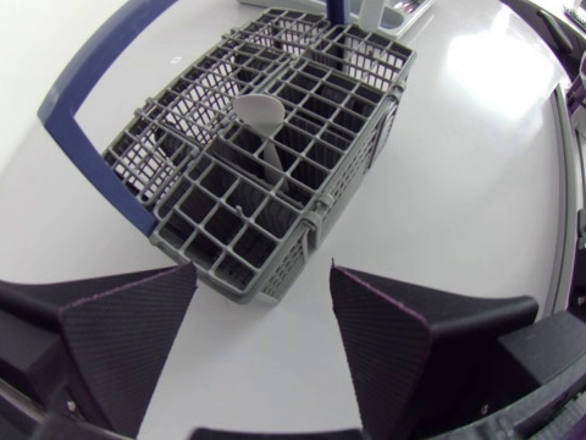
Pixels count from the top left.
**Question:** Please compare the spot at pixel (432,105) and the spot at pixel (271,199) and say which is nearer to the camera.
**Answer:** The spot at pixel (271,199).

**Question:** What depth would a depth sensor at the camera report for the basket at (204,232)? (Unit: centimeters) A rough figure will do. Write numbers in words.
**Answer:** Thirteen centimetres.

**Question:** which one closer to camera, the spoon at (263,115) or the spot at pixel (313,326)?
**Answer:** The spoon at (263,115).

